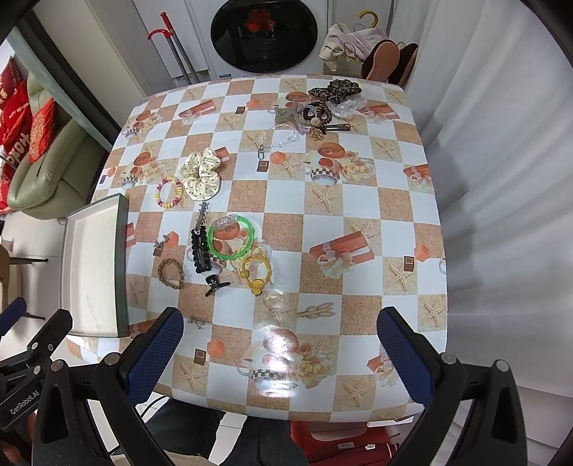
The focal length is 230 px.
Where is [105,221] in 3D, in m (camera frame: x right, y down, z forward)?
(-0.413, -0.033, 0.407)

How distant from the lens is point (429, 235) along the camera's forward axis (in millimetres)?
365

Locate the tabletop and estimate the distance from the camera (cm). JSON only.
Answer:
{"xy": [397, 199], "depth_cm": 39.0}

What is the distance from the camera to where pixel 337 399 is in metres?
0.28

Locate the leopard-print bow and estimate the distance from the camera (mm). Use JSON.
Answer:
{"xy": [334, 90], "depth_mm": 447}

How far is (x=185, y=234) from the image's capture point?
15.31 inches

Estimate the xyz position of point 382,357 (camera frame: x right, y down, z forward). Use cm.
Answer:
(15.4, 19.4, 30.2)

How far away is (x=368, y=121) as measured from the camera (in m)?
0.45

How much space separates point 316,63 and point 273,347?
125.1 centimetres

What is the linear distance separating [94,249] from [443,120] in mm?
999

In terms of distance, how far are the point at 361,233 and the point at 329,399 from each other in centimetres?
27.7

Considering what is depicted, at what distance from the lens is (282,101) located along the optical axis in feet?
1.57

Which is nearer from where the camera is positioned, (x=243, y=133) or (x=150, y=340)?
(x=150, y=340)

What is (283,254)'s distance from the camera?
369 mm

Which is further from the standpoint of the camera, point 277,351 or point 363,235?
point 363,235

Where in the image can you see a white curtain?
(509,139)

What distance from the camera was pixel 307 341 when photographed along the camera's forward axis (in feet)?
1.06

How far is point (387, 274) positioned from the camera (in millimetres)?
349

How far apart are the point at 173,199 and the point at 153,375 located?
0.40m

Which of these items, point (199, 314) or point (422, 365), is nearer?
point (422, 365)

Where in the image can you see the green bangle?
[232, 241]

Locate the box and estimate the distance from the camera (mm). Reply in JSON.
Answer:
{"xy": [95, 265], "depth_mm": 373}
